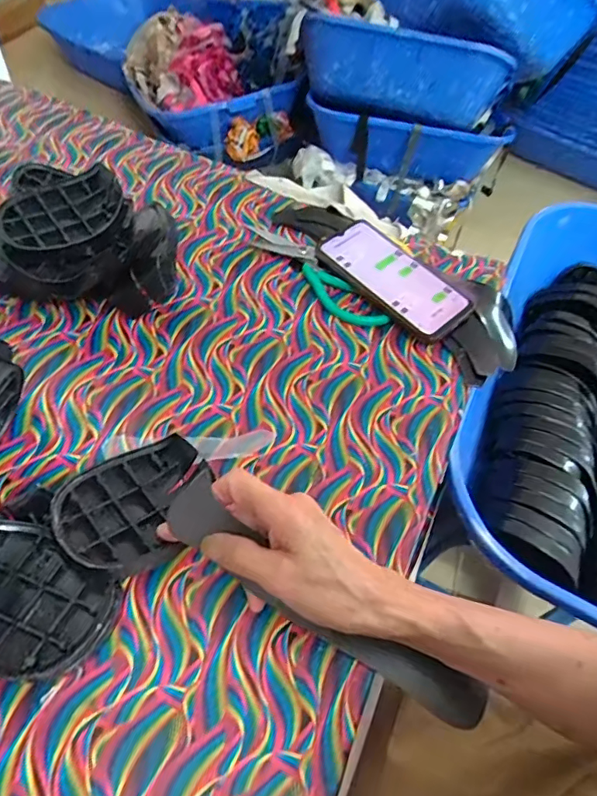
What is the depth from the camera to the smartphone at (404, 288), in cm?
53.9
